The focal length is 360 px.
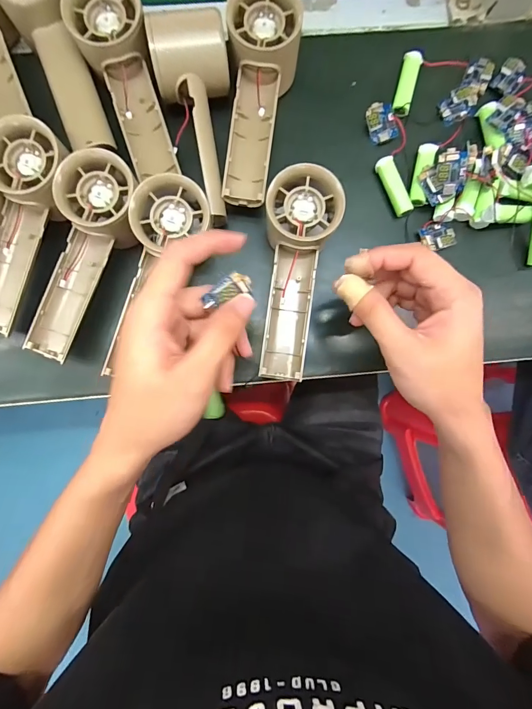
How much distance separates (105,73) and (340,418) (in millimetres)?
450

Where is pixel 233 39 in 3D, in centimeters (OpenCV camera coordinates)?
(-2.4, -23.6, 27.1)

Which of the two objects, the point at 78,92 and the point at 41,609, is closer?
the point at 41,609

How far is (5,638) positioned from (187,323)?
0.243 meters

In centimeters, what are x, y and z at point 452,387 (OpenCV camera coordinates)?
(11.2, 2.0, 21.8)

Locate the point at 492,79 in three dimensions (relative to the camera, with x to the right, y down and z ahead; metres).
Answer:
(0.201, -0.244, 0.321)

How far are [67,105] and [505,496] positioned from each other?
1.448 feet

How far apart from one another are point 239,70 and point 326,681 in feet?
1.416

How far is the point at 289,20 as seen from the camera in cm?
27.6

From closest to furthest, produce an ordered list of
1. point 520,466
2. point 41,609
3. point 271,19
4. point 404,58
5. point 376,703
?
point 376,703, point 41,609, point 271,19, point 404,58, point 520,466

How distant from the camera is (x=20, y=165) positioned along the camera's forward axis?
0.885 feet

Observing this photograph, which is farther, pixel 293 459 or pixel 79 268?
pixel 293 459

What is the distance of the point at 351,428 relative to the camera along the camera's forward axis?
0.510m

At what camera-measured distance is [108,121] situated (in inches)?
11.42

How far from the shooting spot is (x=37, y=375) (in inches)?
12.42

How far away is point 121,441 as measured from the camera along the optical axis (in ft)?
0.689

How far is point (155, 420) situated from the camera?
7.79 inches

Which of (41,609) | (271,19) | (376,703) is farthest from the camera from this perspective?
(271,19)

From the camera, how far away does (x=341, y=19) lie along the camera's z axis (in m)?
0.328

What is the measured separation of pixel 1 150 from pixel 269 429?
396mm

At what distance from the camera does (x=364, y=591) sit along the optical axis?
0.277 metres

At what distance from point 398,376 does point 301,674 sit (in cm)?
19.0
